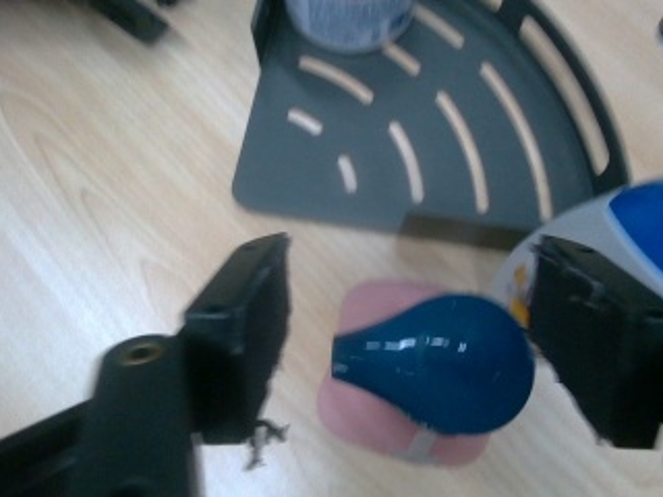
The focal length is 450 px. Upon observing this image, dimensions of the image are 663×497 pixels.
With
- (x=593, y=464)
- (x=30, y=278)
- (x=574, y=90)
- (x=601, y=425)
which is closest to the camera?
(x=601, y=425)

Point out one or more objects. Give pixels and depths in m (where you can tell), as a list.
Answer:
- dark blue cap [434, 363]: 0.113 m
- pink bottle [357, 413]

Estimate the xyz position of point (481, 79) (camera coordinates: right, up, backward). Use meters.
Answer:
(0.102, 0.114, -0.297)

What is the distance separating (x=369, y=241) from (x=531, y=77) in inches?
6.35

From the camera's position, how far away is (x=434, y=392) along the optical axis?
113mm

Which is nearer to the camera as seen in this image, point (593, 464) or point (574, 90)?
point (593, 464)

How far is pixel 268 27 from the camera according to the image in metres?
0.294

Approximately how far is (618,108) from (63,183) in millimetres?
359

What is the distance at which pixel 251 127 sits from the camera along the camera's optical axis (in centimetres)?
28.7

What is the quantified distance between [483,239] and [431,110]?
97 millimetres

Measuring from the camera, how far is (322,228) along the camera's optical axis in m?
0.269

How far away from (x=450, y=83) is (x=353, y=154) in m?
0.085

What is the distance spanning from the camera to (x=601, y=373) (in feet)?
0.238

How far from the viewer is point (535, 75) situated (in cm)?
29.4

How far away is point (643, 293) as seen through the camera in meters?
0.070

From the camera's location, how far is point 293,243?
0.267 meters

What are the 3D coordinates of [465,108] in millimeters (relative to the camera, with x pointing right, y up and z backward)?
(89, 92, -291)

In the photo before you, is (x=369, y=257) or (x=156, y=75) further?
(x=156, y=75)
